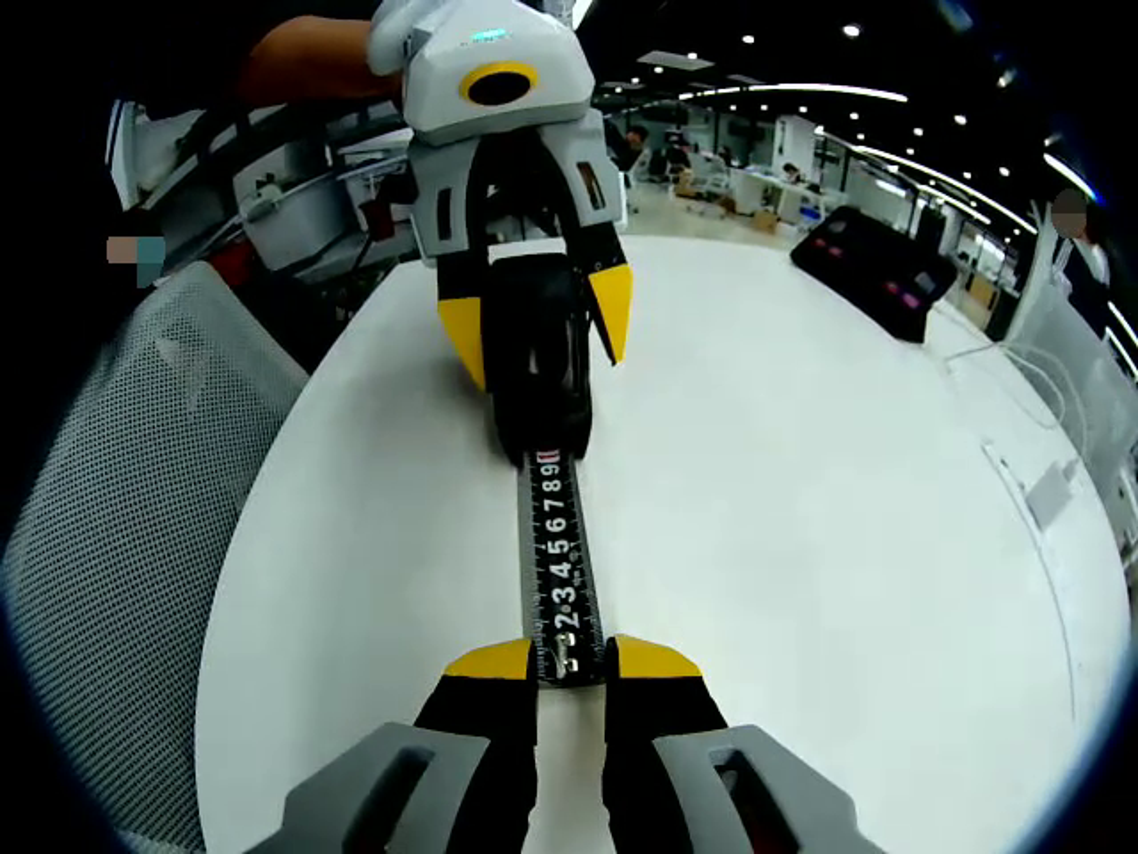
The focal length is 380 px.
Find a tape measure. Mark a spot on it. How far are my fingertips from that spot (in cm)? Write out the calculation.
Where the fingertips would meet: pixel (584, 626), depth ≈ 12.5 cm
Tape measure: pixel (566, 632), depth ≈ 11.9 cm
Forward = object depth − fingertip depth = 11.9 − 12.5 = -0.6 cm
Right of the fingertips ≈ -0.6 cm
Down from the fingertips ≈ -0.1 cm
Distance = √(forward² + right² + down²) = √((-0.6)² + (-0.6)² + (-0.1)²) = 0.9 cm
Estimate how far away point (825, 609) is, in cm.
12.6
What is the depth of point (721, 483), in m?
0.174
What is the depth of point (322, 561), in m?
0.152
